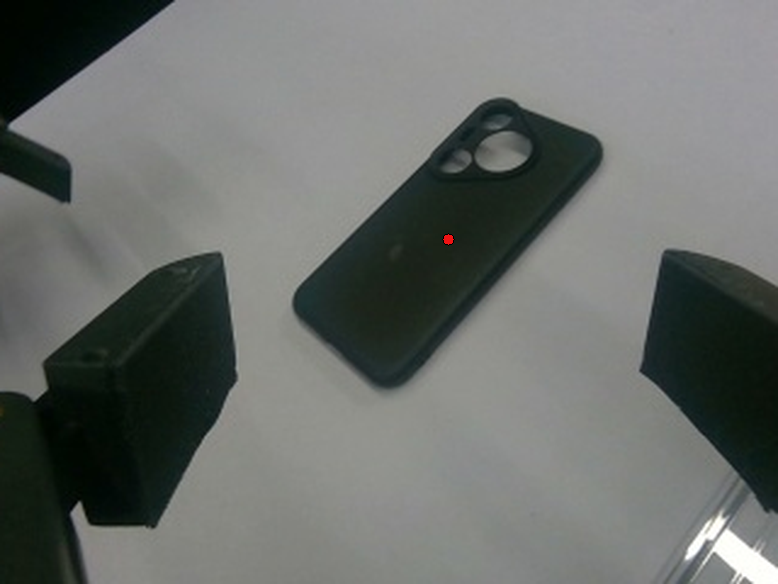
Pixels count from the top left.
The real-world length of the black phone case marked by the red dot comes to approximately 16 centimeters.
